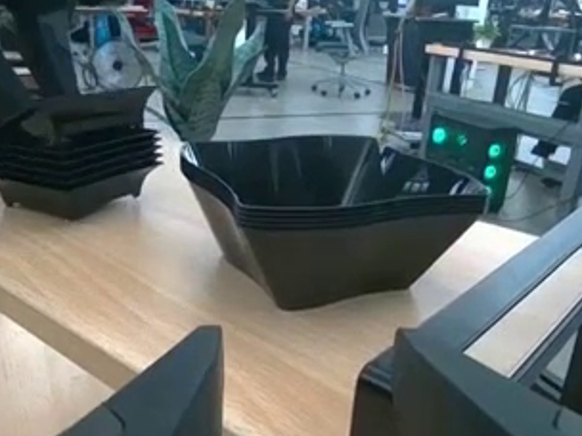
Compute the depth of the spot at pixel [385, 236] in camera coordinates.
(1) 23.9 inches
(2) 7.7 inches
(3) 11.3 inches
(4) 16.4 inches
(2)
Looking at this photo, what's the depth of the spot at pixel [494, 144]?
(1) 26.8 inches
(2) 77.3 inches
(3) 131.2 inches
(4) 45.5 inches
(3)
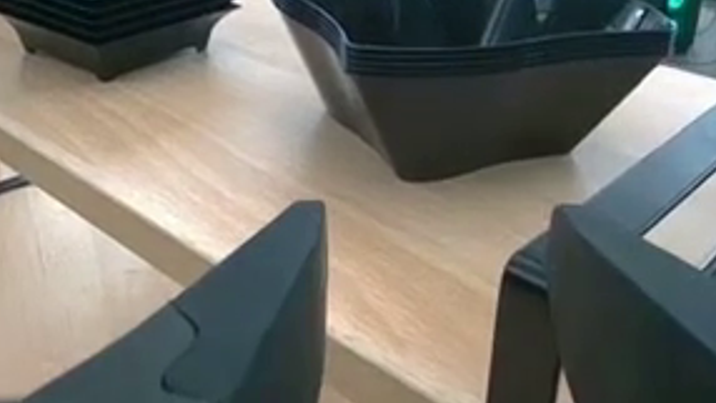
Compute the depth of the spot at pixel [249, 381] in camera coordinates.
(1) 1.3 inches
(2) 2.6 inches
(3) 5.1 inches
(2)
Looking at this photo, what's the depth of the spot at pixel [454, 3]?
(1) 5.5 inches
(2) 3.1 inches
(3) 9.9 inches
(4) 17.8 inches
(3)
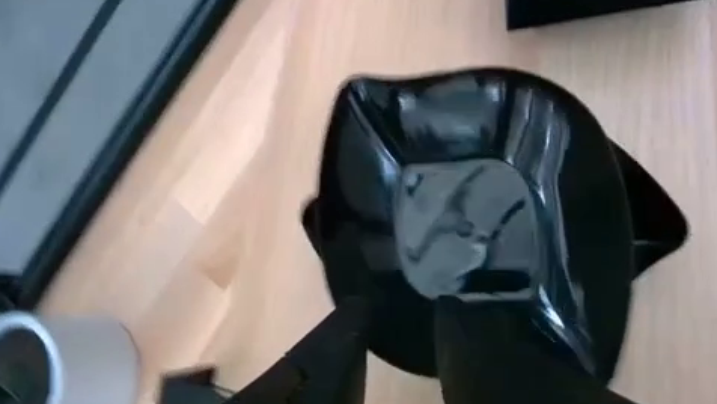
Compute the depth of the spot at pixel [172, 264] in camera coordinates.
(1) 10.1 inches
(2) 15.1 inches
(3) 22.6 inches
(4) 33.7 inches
(2)
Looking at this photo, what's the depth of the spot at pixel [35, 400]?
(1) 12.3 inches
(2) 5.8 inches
(1)
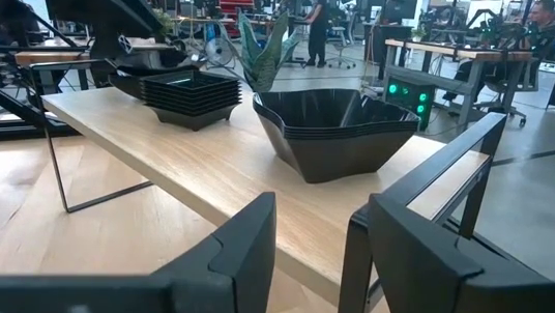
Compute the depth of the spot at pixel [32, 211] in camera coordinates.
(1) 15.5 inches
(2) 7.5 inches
(1)
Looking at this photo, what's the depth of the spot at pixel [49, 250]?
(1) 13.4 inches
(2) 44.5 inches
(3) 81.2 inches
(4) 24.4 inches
(1)
